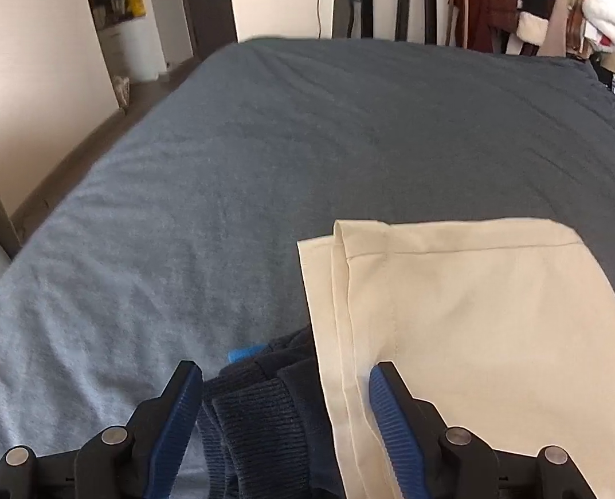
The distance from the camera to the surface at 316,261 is 13.9 centimetres.
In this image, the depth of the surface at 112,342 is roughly 31.4 centimetres.
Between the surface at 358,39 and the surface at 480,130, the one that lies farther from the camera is the surface at 358,39.
